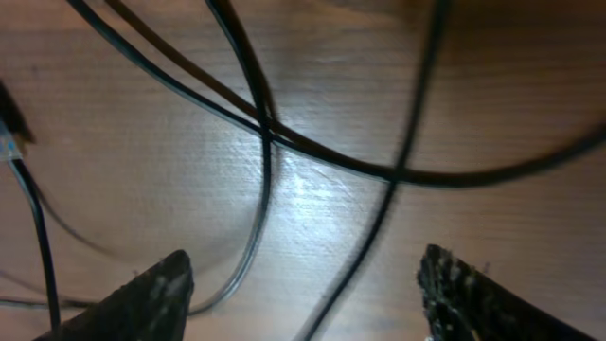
Q1. What's the distance to pixel (366, 167) from the camera position (cm)?
A1. 14.9 cm

Q2. Depth estimate for pixel (216, 178), please. [cm]
A2. 16.1 cm

Q3. Of pixel (206, 255) and pixel (499, 35), which one is farther from the camera?
A3. Pixel (206, 255)

Q4. How far apart are pixel (160, 63) and pixel (206, 255) in real space, point to point (cm)?
A4. 11.5 cm

Q5. Is pixel (160, 63) more distant from the camera than 6 cm?
A5. Yes

Q6. How much distance separates the camera from pixel (464, 68) (cm)?
A6. 12.3 cm

Q7. Please report the distance between the lens and pixel (245, 255). [cm]
A7. 18.7 cm

